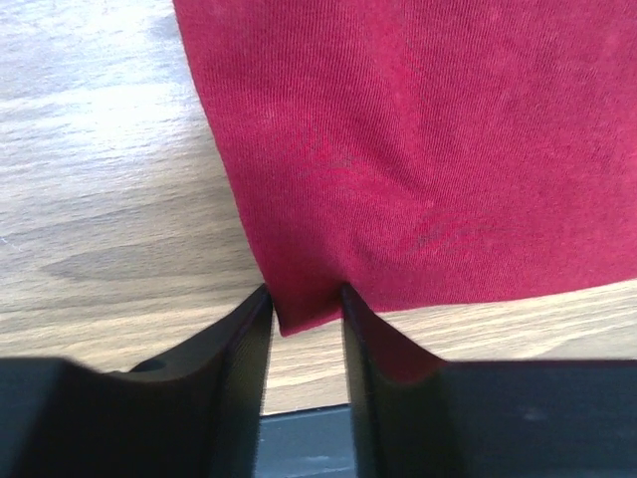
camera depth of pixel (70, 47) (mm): 96
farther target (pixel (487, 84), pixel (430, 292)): pixel (430, 292)
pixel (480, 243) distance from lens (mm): 144
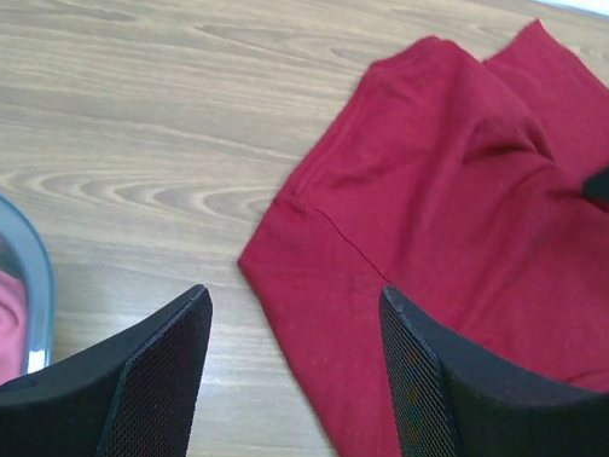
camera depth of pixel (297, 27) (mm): 443
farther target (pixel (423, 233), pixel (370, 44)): pixel (370, 44)
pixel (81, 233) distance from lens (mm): 328
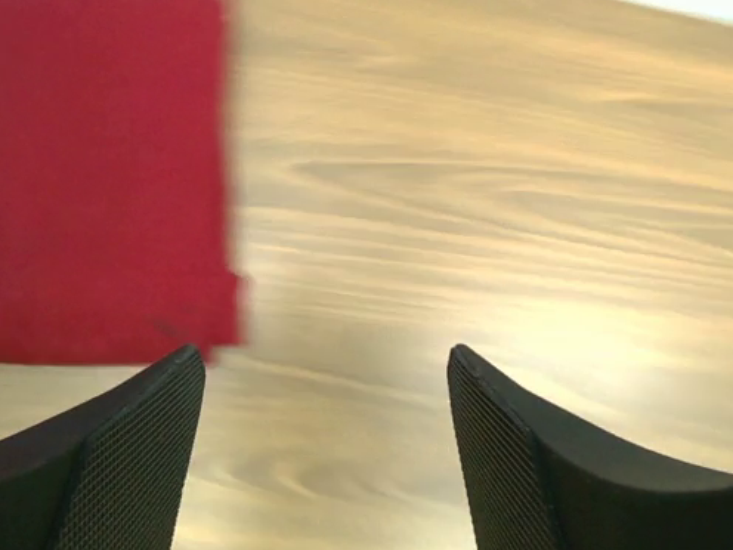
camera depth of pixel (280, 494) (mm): 308
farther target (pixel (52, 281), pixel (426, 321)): pixel (426, 321)
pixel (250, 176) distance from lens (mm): 316
